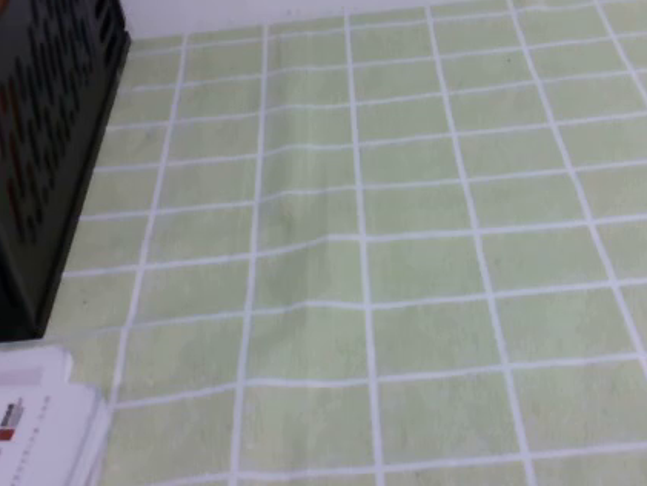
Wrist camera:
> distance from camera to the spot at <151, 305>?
32.1 centimetres
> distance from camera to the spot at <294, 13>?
46.9 centimetres
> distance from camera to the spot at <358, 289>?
31.8 centimetres
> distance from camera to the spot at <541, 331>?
29.6 centimetres
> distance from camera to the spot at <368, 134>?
38.9 centimetres
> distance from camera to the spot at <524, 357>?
28.8 centimetres
